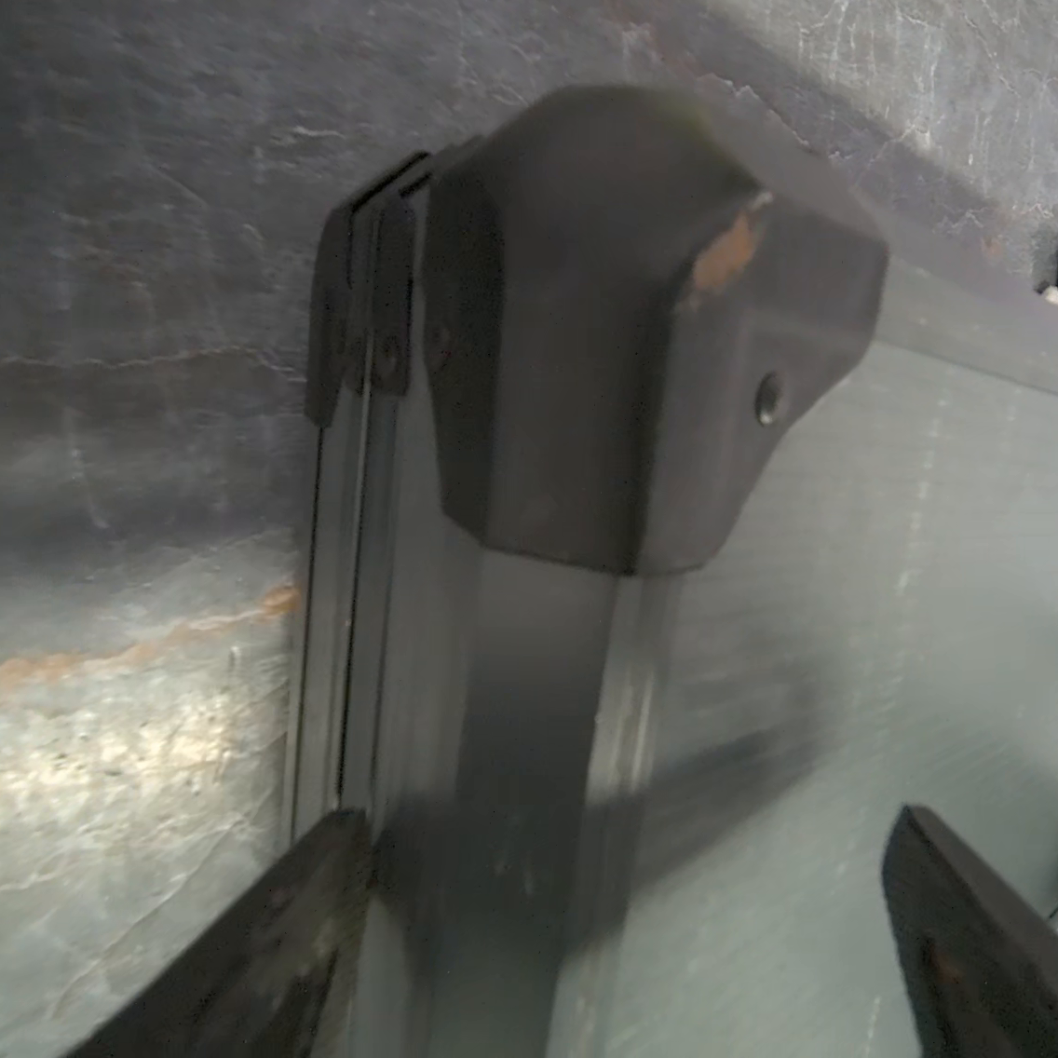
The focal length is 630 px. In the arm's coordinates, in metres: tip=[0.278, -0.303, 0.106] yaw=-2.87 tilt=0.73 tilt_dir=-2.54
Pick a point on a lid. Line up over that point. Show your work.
Lid: at (924, 570)
Spot straight below the gripper: (617, 846)
Error right in the image: about 0.060 m
Error up in the image: about 0.031 m
Image right, in the arm's axes = (cos(yaw), sin(yaw)) = (cos(-2.87), sin(-2.87)) = (-0.963, -0.268)
Image up, in the arm's axes = (-sin(yaw), cos(yaw)) = (0.268, -0.963)
Move = error right * image right + error up * image up = 0.060 * (-0.963, -0.268) + 0.031 * (0.268, -0.963) = (-0.049, -0.046) m
Goal = tip + move = (0.278, -0.303) + (-0.049, -0.046) = (0.229, -0.349) m
Length of the move = sqrt((-0.049)^2 + (-0.046)^2) = 0.067 m
Lined up already (within 0.02 m)? 0.067 >= 0.02, so no
